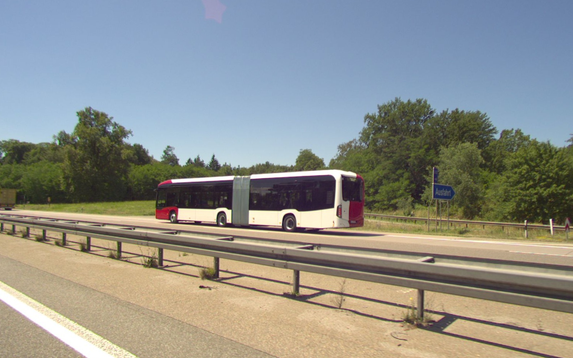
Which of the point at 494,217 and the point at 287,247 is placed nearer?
the point at 287,247

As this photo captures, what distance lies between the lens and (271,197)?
22515 millimetres

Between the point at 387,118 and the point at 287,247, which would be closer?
the point at 287,247

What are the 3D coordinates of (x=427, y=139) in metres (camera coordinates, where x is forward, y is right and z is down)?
(74.31, 27.59, -7.44)

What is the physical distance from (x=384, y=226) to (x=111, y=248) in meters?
12.3

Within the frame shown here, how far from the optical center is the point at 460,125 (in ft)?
236

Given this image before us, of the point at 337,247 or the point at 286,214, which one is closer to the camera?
the point at 337,247

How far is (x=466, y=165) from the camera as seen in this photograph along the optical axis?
46.9 metres

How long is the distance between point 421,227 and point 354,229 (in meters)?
12.3

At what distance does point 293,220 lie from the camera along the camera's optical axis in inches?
831

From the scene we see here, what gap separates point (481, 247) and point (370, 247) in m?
4.38

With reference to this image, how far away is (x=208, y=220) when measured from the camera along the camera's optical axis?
26232mm

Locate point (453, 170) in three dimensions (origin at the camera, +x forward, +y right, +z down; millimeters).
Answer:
(44912, 19837, -929)

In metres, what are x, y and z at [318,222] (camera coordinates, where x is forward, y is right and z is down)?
(20.34, 1.74, 2.30)

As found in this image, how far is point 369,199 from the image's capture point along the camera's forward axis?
18.1 metres

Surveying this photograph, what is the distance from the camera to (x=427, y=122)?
73428 mm

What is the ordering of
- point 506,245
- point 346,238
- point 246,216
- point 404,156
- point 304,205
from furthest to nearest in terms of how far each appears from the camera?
point 404,156, point 246,216, point 304,205, point 346,238, point 506,245

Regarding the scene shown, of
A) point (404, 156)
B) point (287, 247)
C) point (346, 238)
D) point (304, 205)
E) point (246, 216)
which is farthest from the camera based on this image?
point (404, 156)

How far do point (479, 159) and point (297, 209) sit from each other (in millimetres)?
36286

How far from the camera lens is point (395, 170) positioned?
7806cm

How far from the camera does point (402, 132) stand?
249 feet

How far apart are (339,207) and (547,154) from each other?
960 inches

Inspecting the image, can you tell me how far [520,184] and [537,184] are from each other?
1.32 metres
